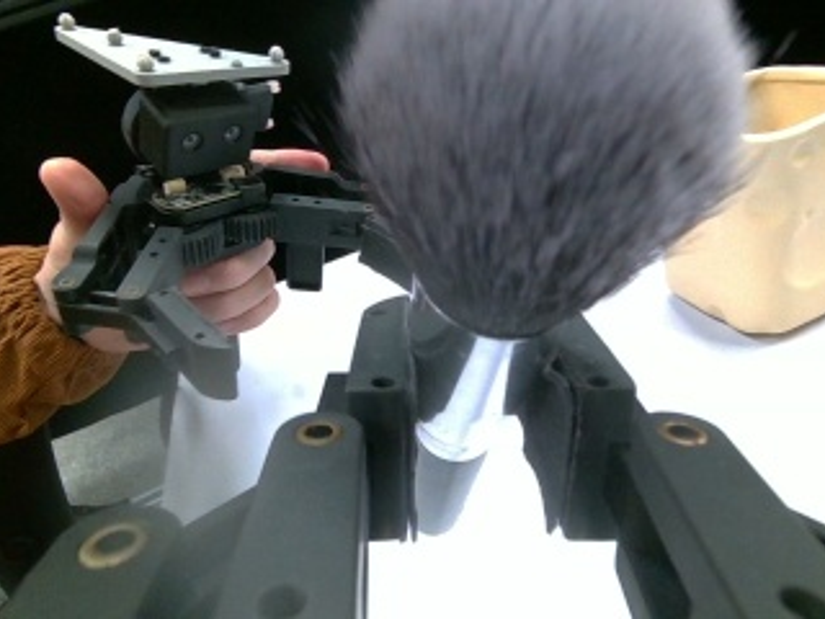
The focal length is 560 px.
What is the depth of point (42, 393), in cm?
29.9
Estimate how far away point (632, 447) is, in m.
0.072
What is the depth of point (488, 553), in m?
0.229
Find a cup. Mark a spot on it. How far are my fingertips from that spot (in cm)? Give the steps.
Where the fingertips would meet: at (460, 341), depth ≈ 11.2 cm
Cup: at (790, 194), depth ≈ 23.7 cm
Forward = object depth − fingertip depth = 23.7 − 11.2 = 12.5 cm
Right of the fingertips ≈ 15.0 cm
Down from the fingertips ≈ -5.5 cm
Distance = √(forward² + right² + down²) = √(12.5² + 15.0² + (-5.5)²) = 20.3 cm
